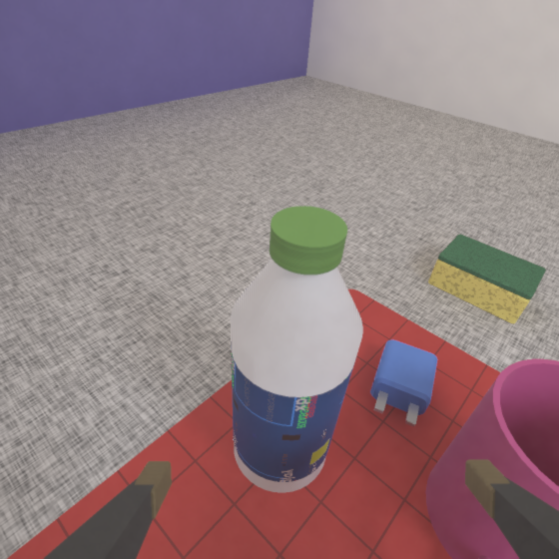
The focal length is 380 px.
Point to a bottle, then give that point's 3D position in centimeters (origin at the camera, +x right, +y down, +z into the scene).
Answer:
(292, 351), at (0.5, 3.0, 15.6)

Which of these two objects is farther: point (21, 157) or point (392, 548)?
point (21, 157)

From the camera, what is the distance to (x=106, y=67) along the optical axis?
0.709 m

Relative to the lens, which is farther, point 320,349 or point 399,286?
point 399,286

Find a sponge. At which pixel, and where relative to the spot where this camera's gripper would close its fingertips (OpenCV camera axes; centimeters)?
[486, 278], offset (18.0, -6.8, 22.4)

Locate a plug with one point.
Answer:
[404, 379]

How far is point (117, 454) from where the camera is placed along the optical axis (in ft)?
0.807

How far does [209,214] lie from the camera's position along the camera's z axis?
1.580 ft

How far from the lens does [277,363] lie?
158mm

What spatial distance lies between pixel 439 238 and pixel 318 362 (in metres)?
0.373

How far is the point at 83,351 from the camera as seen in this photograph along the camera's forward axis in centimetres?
30.6

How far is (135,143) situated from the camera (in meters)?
0.642

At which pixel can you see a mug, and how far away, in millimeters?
[496,444], 169 millimeters

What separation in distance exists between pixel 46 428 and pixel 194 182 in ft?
1.239

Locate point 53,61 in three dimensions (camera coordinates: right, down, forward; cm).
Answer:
(-38.0, -36.7, 64.4)

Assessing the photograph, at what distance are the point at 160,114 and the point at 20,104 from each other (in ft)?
0.768

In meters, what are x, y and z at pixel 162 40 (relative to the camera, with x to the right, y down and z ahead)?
(-0.233, -0.475, 0.761)

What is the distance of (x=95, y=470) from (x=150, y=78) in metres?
0.770

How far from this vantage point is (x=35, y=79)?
63.7cm

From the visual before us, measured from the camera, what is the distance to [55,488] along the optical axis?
228mm

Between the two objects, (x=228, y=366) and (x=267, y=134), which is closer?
(x=228, y=366)
